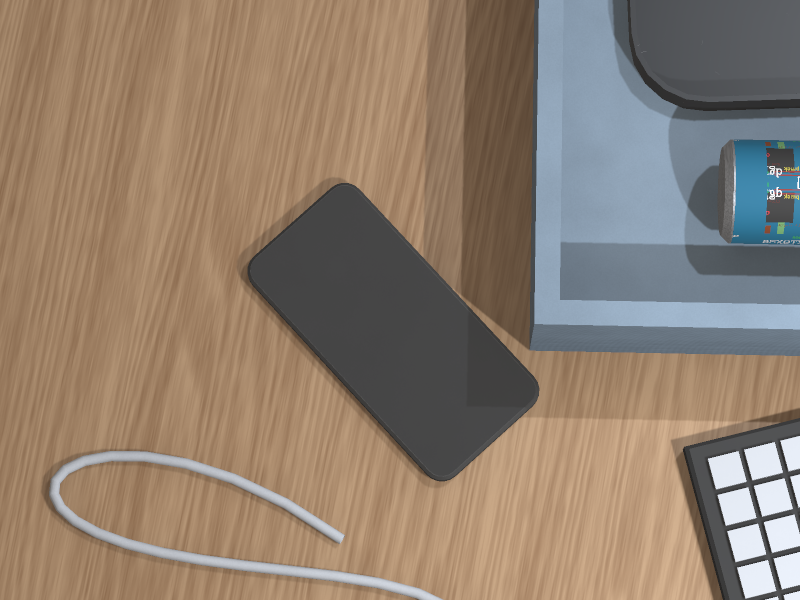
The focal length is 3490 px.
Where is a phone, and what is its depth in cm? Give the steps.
Pixel: (393, 331)
Endpoints: (292, 222), (493, 440)
Span in pixels = √((493 - 292)² + (440 - 222)²) = 297 px
True span ≈ 15.4 cm
Depth = focal length × true span / span in pixels = 3490 × 15.4 / 297 = 181.0 cm
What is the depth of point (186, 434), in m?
1.786
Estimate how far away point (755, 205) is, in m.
1.753
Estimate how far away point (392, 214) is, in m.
1.807
